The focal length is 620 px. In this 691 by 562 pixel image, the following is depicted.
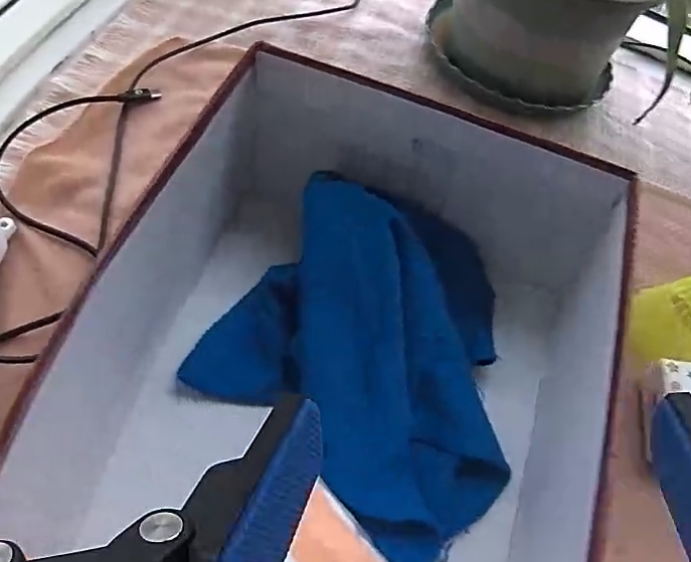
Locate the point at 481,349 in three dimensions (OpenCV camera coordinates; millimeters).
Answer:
(66, 34, 297)

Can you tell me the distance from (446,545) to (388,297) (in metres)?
0.11

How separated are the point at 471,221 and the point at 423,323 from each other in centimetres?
6.5

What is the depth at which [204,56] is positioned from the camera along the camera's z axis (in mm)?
408

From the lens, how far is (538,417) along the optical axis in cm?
28.6

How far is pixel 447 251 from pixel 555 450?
11.7 cm

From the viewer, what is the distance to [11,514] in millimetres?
177

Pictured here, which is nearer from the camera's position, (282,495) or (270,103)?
(282,495)

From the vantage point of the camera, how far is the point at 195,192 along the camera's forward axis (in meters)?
0.27

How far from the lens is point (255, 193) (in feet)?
1.13

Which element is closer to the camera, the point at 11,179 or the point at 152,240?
the point at 152,240

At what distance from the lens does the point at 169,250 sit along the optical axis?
0.852 ft

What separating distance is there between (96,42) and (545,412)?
39.2 centimetres

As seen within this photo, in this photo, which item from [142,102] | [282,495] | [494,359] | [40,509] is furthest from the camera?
[142,102]

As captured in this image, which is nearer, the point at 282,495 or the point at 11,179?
the point at 282,495

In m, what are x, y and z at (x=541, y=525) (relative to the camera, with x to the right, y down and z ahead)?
(0.073, 0.098, 0.222)

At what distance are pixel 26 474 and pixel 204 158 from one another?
14.7 centimetres

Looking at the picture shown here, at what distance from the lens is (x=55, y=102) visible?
0.37m

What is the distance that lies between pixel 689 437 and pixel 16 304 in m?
0.31

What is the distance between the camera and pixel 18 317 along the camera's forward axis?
288mm

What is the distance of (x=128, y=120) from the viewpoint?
0.37 m

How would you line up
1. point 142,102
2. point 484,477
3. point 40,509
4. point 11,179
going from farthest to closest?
point 142,102 > point 11,179 > point 484,477 > point 40,509

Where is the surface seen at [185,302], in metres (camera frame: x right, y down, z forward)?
(-0.081, 0.011, 0.306)
